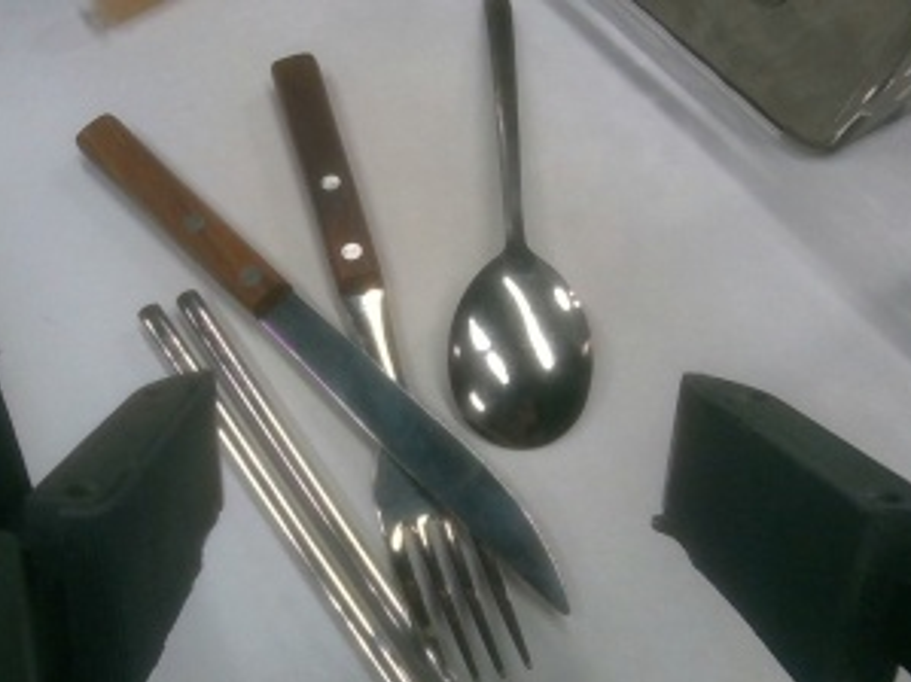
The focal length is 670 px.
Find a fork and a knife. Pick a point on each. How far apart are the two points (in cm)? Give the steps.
Fork: pixel (339, 214), depth ~ 19.4 cm
Knife: pixel (348, 379), depth ~ 17.6 cm
Gap across the image ~ 4.8 cm
Depth gap = 19.4 - 17.6 = 1.8 cm
Total distance = sqrt(gap across the image**2 + depth gap**2) = sqrt(4.8**2 + 1.8**2) = 5.1 cm
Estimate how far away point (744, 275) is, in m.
0.189
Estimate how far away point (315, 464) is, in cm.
17.1
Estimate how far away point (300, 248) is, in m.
0.202
